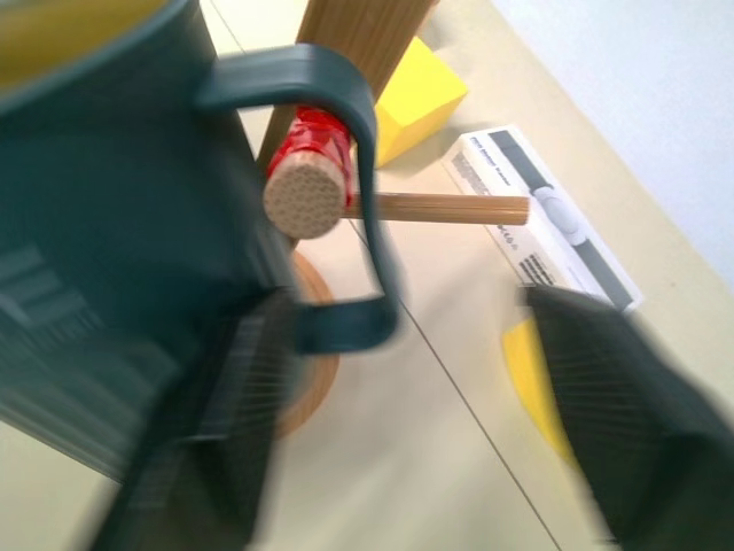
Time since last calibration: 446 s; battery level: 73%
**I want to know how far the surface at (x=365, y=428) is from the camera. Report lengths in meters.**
0.252 metres

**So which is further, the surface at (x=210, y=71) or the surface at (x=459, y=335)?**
The surface at (x=459, y=335)

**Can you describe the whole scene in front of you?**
A dark teal-green mug fills the left side, its handle next to a wooden peg with red wrapping on a wooden stand. Behind it on a pale surface are a yellow block, a white box with a grey band and another yellow object. Two blurry dark gripper fingers reach in from the bottom of the view.

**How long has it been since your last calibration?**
446 s

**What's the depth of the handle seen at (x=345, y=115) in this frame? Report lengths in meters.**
0.071 metres

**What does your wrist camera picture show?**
It shows a dark green mug close up, with its handle beside a wooden rack with pegs, and a white box and yellow objects on a pale surface behind it.

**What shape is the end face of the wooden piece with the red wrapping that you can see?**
Round

